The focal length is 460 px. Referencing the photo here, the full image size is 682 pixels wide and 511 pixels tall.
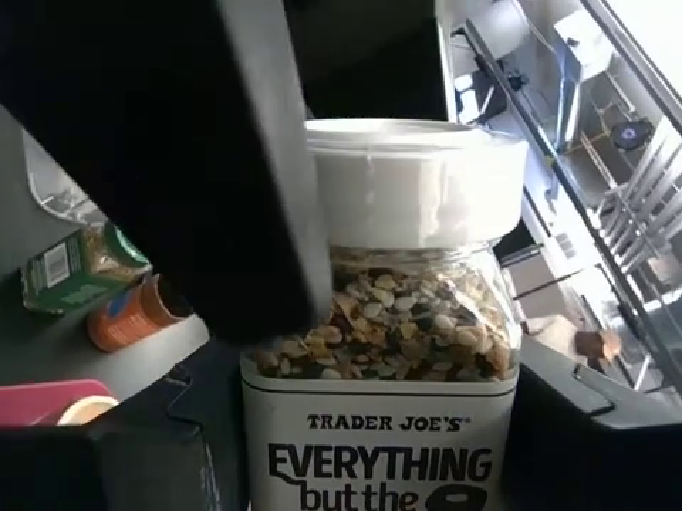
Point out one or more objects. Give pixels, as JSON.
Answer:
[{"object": "white-lidded glass seasoning jar", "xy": [380, 270]}]

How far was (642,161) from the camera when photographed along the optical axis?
358.7cm

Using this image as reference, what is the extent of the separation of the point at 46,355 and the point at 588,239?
4.423 meters

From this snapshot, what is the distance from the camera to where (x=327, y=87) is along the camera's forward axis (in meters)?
0.121

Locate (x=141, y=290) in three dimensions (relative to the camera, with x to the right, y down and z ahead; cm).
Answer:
(-17.0, 3.0, 38.9)

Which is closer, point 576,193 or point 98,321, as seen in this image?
point 98,321

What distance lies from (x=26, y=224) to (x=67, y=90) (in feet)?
1.415

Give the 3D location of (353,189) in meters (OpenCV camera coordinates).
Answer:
(0.002, -0.009, 0.063)

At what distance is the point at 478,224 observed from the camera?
0.067m

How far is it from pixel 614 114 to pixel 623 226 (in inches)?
36.67

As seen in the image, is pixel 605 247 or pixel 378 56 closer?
pixel 378 56

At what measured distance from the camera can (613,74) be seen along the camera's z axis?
3534mm

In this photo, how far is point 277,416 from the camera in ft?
0.228

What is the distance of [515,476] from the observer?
0.078m

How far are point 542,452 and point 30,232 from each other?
0.441 metres

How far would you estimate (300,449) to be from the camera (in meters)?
0.071

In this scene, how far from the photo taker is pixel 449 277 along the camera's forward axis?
6.9 centimetres

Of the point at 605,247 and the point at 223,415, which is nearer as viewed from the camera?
the point at 223,415
